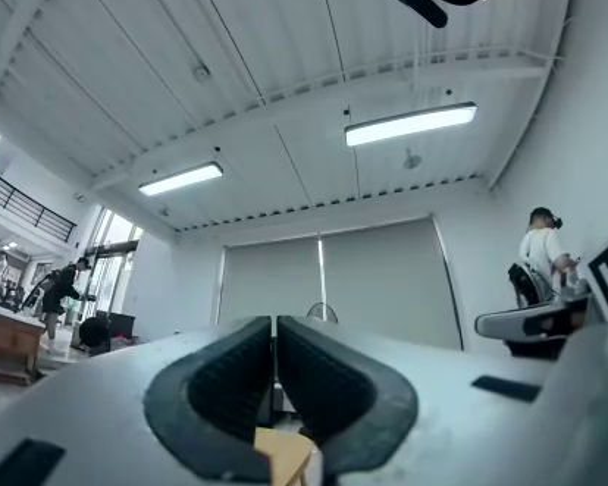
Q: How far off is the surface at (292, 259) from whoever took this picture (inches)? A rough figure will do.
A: 140
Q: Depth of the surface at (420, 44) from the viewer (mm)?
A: 1236
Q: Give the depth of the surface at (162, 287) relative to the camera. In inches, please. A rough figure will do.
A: 145
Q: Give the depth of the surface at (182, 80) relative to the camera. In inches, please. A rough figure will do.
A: 53
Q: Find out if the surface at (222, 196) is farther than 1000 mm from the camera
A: yes
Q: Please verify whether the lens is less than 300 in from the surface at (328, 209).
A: yes
